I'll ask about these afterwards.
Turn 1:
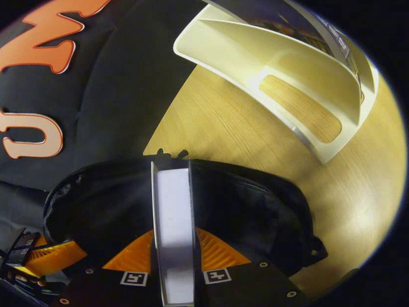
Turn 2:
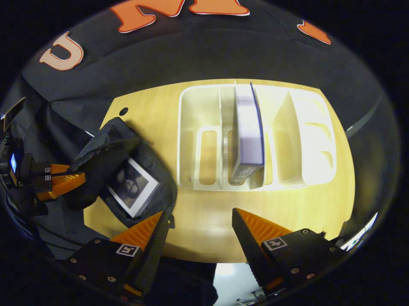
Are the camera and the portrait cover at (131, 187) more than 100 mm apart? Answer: Yep.
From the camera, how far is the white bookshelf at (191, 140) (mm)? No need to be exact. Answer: 363 mm.
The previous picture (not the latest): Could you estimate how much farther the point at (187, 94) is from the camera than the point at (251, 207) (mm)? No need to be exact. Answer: 267 mm.
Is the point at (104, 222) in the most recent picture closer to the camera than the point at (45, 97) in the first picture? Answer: Nope.
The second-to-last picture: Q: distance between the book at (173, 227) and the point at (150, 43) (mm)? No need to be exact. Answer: 492 mm.
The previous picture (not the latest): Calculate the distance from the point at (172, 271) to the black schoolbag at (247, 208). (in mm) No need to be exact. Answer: 161 mm.
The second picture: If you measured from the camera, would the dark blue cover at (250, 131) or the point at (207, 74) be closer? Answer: The dark blue cover at (250, 131).
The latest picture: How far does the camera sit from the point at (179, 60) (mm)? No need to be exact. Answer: 387 mm.
